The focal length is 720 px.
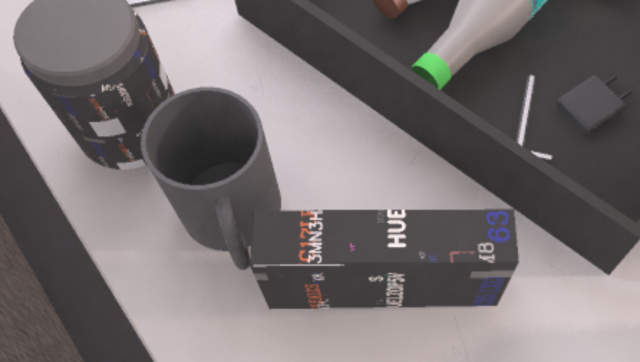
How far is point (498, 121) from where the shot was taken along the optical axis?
603 millimetres

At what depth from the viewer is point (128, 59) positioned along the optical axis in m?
0.511

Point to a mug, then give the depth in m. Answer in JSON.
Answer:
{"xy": [210, 154], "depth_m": 0.583}

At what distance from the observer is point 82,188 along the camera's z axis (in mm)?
603

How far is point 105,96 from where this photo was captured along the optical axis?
0.516 m

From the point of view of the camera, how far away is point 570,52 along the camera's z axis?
24.88 inches

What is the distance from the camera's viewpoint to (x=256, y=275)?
0.478 meters

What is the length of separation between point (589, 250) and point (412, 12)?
0.276 m

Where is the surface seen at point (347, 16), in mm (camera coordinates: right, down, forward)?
(27, -151, 664)

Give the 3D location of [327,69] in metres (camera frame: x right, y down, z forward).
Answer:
(0.008, -0.096, 0.627)

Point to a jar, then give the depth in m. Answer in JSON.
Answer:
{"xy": [93, 69], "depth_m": 0.496}

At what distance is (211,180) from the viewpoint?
0.594 metres

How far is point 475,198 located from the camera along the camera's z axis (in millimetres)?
574
